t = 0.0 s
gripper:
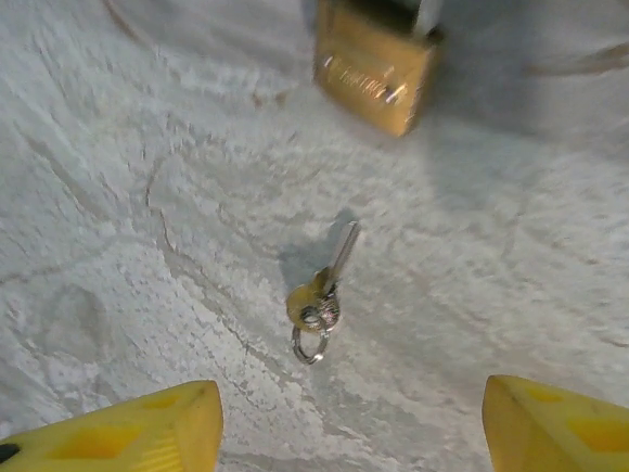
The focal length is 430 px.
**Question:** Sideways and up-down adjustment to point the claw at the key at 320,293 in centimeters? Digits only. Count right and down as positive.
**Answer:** -0.9, -0.6

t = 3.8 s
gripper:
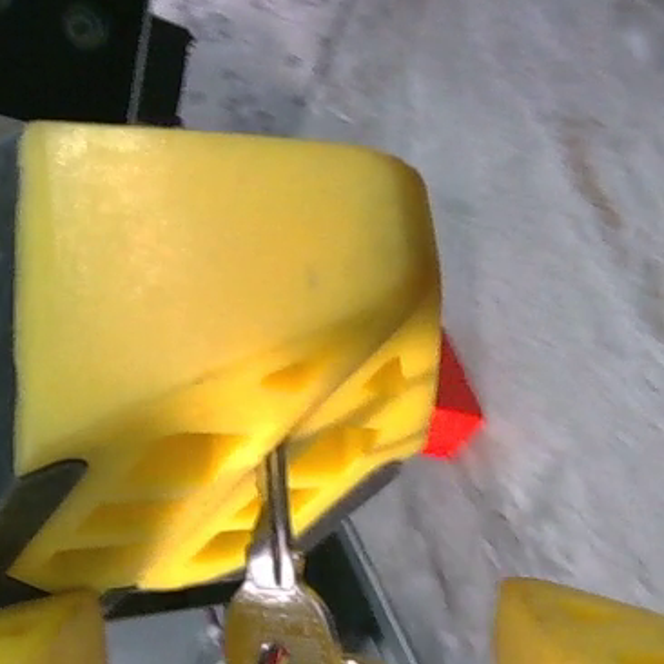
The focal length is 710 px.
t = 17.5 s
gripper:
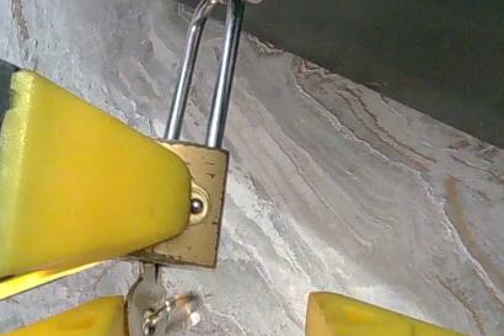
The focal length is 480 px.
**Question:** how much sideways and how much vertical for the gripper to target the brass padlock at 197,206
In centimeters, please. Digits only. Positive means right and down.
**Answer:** -0.5, -1.7

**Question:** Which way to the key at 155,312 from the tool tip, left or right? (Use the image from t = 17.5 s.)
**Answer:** left

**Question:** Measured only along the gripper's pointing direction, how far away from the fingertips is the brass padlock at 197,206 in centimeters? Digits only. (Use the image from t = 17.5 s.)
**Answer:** 1.4

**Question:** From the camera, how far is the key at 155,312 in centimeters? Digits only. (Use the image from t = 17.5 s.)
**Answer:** 9.6

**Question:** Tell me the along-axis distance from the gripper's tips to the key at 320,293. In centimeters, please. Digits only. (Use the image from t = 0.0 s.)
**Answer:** 3.4

